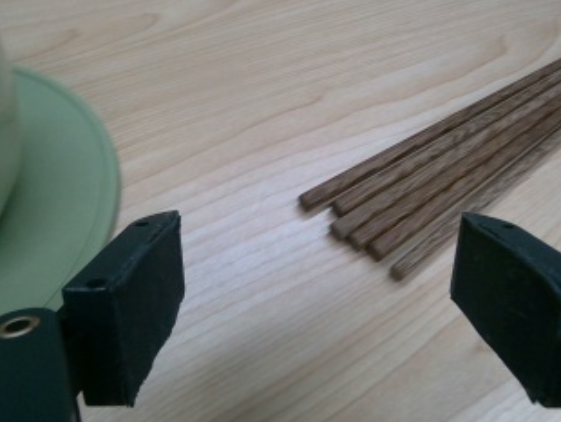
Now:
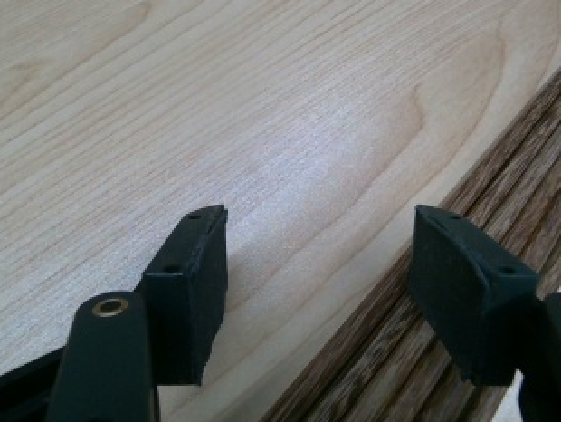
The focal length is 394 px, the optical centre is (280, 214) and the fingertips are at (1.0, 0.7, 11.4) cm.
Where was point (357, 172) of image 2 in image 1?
[450, 69]
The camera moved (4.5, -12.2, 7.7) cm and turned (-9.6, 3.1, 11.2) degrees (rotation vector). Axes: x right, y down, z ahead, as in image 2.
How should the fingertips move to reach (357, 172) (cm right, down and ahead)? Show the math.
Match in image 1: (450, 69)
Lens distortion: small
Without the rotation = (450, 69) rotated by (9.6, -3.1, -11.2) degrees = (399, -39)
Parallax in y = -39 − 172 = -211 px
Pixels from centre = -39 − 214 = -253 px
Depth = (focal length × move down − pixels from centre × move ahead) ÷ parallax = (394 × (-12.2) − (-253) × 7.7) ÷ (-211) = (-4806.8 − (-1948.1)) ÷ (-211) = -2858.7 ÷ (-211) = 13.5 cm
Right of the camera = (x − centre x) × depth ÷ focal length = (357 − 280) × 13.5 ÷ 394 = 2.6 cm
Down from the camera = (y − centre y) × depth ÷ focal length = (172 − 214) × 13.5 ÷ 394 = -1.4 cm
From the fingertips = (right, down, depth) − fingertips = (2.6, -1.4, 13.5) − (1.0, 0.7, 11.4) = (1.6, -2.1, 2.1) cm
Between the fingers? no
